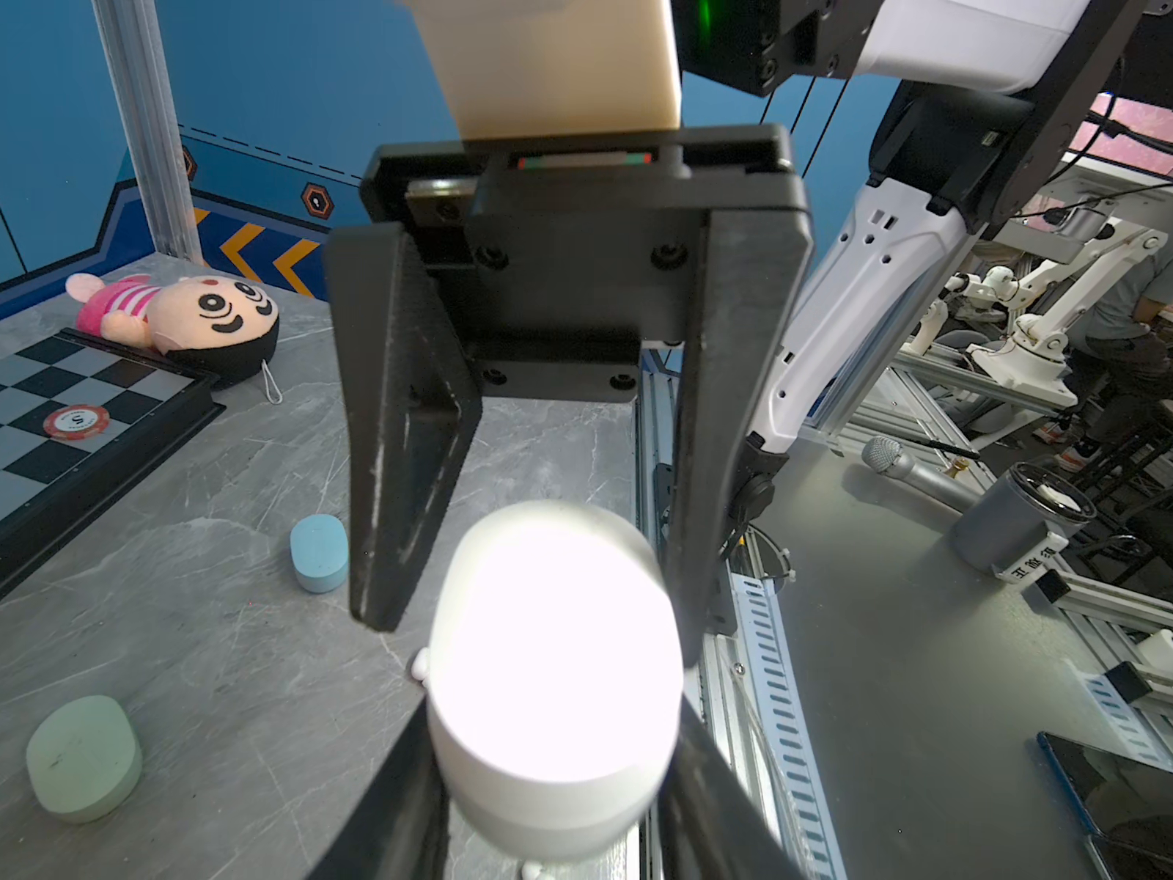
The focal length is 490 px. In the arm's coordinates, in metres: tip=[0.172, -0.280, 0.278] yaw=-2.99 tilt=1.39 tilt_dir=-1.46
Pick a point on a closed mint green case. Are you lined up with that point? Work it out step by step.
Closed mint green case: at (84, 757)
Where the gripper would land if lowered vertically: (548, 715)
Offset right in the image ~ -0.200 m
Offset up in the image ~ 0.070 m (as if seen from straight overhead; perspective puts the point's pixel below the landing spot)
Image right, in the arm's axes = (cos(yaw), sin(yaw)) = (cos(-2.99), sin(-2.99)) = (-0.989, -0.151)
Image up, in the arm's axes = (-sin(yaw), cos(yaw)) = (0.151, -0.989)
Move = offset right * image right + offset up * image up = -0.200 * (-0.989, -0.151) + 0.070 * (0.151, -0.989) = (0.208, -0.039) m
Target = tip + move = (0.172, -0.280) + (0.208, -0.039) = (0.380, -0.319) m
Length of the move = sqrt(0.208**2 + (-0.039)**2) = 0.212 m
Lined up (within 0.02 m)? 0.212 >= 0.02, so no
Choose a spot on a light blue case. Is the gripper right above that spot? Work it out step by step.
Light blue case: at (319, 551)
Where the gripper would land if lowered vertically: (548, 715)
Offset right in the image ~ -0.129 m
Offset up in the image ~ 0.211 m
Image right, in the arm's axes = (cos(yaw), sin(yaw)) = (cos(-2.99), sin(-2.99)) = (-0.989, -0.151)
Image up, in the arm's axes = (-sin(yaw), cos(yaw)) = (0.151, -0.989)
Move = offset right * image right + offset up * image up = -0.129 * (-0.989, -0.151) + 0.211 * (0.151, -0.989) = (0.159, -0.189) m
Target = tip + move = (0.172, -0.280) + (0.159, -0.189) = (0.331, -0.469) m
Length of the move = sqrt(0.159**2 + (-0.189)**2) = 0.247 m
Lined up (within 0.02 m)? 0.247 >= 0.02, so no
